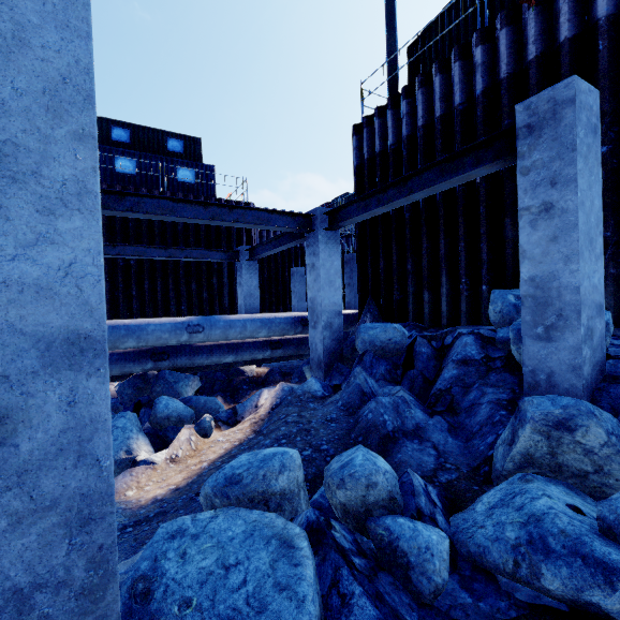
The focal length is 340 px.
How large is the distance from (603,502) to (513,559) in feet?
2.22

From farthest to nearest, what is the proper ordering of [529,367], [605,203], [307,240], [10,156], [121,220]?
[121,220], [307,240], [605,203], [529,367], [10,156]

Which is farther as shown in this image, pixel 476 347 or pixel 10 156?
pixel 476 347

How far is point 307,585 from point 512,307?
5.54 metres

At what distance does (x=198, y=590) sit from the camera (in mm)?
1910

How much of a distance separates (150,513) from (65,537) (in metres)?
3.15

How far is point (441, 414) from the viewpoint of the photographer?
478cm

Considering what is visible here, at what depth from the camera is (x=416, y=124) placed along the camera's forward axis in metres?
8.72

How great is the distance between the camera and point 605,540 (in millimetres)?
2037

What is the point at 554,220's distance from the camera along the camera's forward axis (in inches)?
155

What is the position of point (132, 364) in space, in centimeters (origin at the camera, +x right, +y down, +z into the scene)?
(-431, 131, 819)

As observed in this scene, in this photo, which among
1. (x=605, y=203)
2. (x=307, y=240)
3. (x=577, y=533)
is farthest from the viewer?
(x=307, y=240)

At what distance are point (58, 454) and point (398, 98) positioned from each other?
10530 millimetres

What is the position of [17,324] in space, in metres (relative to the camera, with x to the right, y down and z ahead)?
(-1.11, 0.06, 1.27)

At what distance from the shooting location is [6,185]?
1269 millimetres

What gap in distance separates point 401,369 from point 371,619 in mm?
5071

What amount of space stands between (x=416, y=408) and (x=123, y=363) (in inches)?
267

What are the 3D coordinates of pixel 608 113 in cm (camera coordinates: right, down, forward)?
(458, -302, 543)

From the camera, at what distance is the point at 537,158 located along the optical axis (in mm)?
4049

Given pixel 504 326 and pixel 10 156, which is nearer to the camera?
pixel 10 156

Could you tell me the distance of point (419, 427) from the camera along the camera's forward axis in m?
4.50

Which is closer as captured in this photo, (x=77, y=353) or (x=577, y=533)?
(x=77, y=353)

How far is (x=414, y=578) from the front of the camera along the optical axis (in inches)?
89.9
